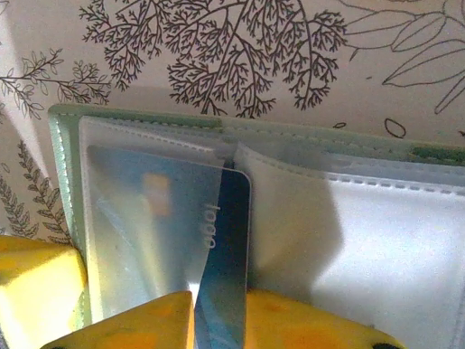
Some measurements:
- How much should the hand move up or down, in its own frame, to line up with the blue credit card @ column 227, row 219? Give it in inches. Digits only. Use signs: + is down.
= -0.9
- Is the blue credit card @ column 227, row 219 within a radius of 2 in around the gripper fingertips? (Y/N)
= Y
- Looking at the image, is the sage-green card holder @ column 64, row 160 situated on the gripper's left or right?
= left
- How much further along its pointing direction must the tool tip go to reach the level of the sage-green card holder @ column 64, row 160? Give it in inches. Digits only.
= 1.8
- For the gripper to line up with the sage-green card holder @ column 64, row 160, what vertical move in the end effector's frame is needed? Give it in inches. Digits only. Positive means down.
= -0.9
